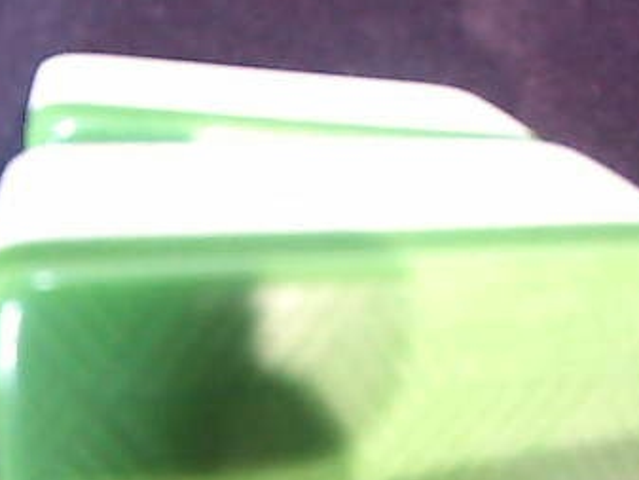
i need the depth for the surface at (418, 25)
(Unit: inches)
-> 3 inches
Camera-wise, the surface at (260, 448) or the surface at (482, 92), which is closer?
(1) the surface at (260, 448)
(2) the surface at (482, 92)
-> 1
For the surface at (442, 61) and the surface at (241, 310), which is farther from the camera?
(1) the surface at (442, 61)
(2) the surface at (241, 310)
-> 1
